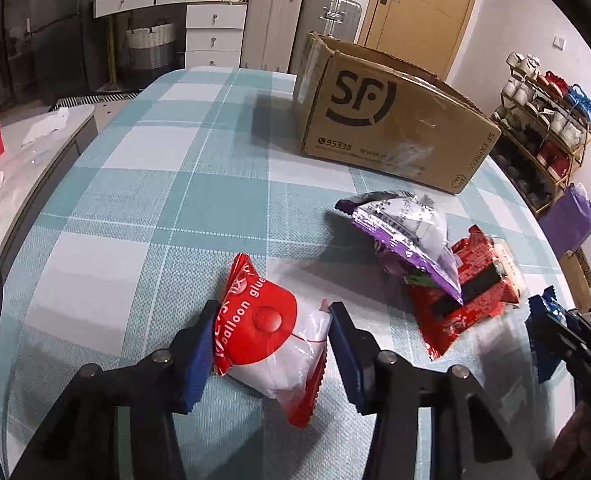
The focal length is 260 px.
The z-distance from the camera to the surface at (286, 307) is 4.3 inches.
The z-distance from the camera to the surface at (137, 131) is 9.7 inches.
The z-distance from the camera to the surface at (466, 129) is 8.8 inches.
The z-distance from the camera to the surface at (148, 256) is 6.3 inches.
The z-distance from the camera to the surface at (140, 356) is 4.7 inches.
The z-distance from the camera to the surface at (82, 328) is 4.5 inches.
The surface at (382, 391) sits 2.6 inches from the camera.
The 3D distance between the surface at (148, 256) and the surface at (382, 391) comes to 6.4 inches.
